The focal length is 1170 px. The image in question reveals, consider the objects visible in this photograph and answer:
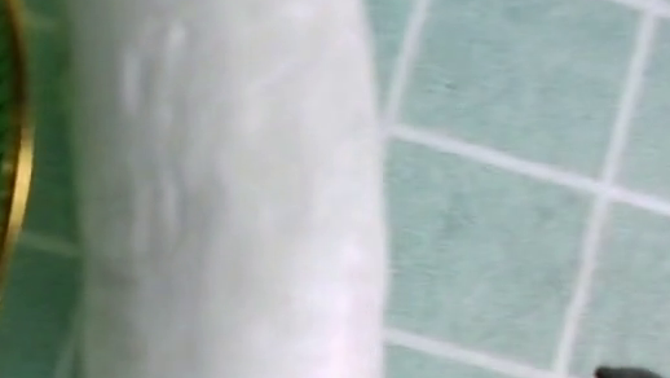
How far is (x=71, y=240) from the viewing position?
0.712 feet

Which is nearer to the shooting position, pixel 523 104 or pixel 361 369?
pixel 361 369

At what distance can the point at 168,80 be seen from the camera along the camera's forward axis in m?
0.17

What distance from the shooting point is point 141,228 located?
0.579ft

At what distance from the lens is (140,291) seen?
0.580 feet

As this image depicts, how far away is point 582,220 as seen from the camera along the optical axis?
0.24 metres

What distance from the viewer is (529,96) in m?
0.24

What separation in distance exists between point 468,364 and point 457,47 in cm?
6.2

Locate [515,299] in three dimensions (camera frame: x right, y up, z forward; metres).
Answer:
(0.035, -0.022, 0.237)

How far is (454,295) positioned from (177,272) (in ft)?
0.25

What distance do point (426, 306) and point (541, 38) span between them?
5.9 cm

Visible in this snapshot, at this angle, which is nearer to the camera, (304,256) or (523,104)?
(304,256)

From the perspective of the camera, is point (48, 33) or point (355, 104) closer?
point (355, 104)

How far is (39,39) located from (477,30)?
0.09 meters

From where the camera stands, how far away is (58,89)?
221 millimetres

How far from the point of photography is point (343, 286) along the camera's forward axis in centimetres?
18.1

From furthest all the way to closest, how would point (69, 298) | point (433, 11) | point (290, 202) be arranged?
point (433, 11), point (69, 298), point (290, 202)

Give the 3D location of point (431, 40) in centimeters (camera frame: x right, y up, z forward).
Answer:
(1.9, 2.9, 23.6)

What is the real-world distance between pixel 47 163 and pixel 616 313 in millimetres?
116

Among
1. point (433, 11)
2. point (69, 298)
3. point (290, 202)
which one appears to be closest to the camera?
point (290, 202)

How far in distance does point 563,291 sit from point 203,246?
0.09 meters

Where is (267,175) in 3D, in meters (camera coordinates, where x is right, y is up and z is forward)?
(-0.010, 0.002, 0.177)

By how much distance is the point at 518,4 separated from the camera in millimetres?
241
